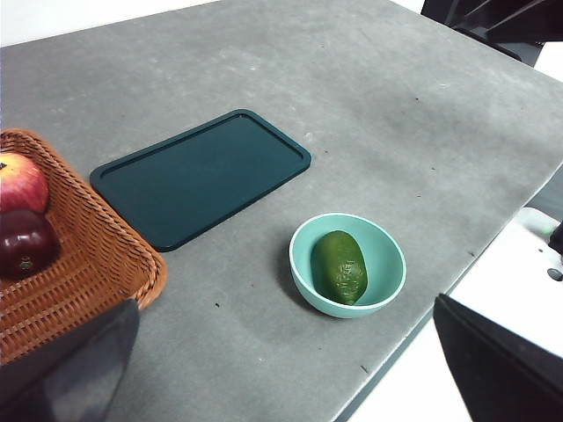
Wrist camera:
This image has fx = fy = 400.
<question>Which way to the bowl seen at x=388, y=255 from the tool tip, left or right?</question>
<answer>Right</answer>
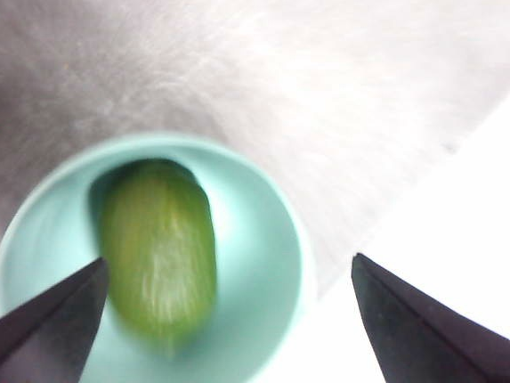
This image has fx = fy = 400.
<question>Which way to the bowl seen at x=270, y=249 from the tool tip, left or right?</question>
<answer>Right</answer>
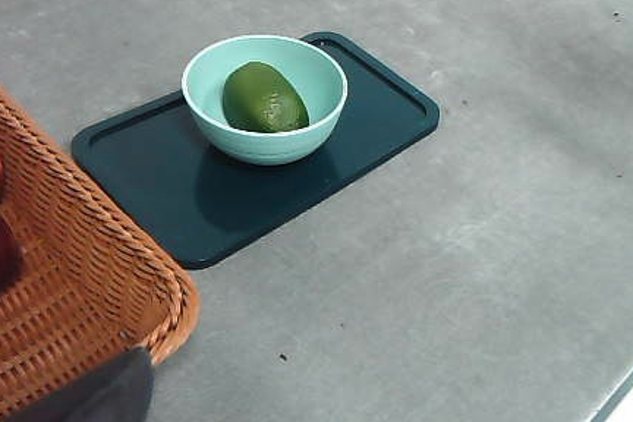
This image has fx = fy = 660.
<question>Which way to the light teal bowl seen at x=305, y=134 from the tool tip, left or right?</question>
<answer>Left</answer>
